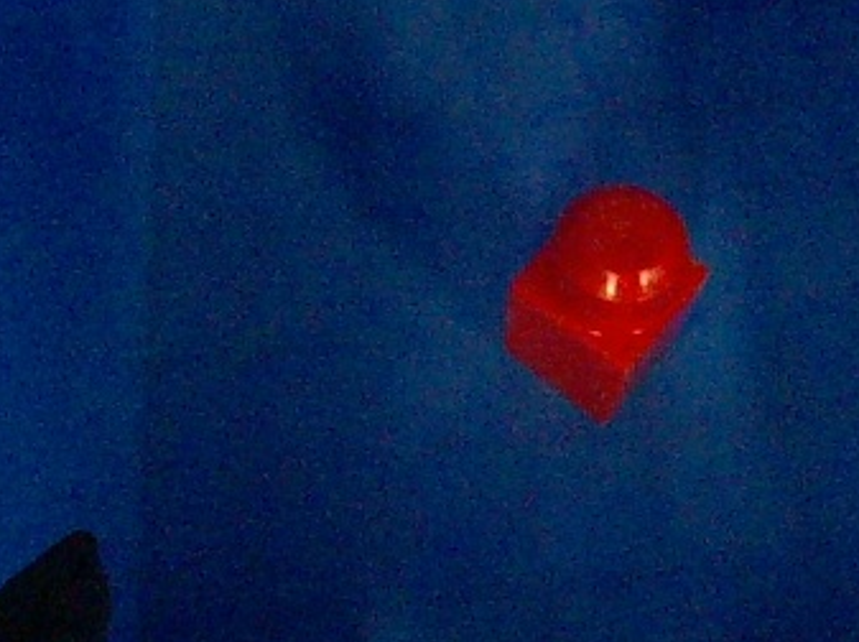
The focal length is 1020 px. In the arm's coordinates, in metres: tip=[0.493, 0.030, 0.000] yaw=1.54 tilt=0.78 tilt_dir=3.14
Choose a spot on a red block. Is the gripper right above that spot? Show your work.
Red block: at (597, 306)
Spot straight below the gripper: (497, 592)
Offset right in the image ~ 0.020 m
Offset up in the image ~ 0.059 m
Image right, in the arm's axes = (cos(yaw), sin(yaw)) = (cos(1.54), sin(1.54)) = (0.031, 1.000)
Image up, in the arm's axes = (-sin(yaw), cos(yaw)) = (-1.000, 0.031)
Move = offset right * image right + offset up * image up = 0.020 * (0.031, 1.000) + 0.059 * (-1.000, 0.031) = (-0.058, 0.022) m
New position = tip + move = (0.493, 0.030) + (-0.058, 0.022) = (0.435, 0.052) m
Length of the move = sqrt((-0.058)**2 + 0.022**2) = 0.062 m
Lined up (within 0.02 m)? 0.062 >= 0.02, so no
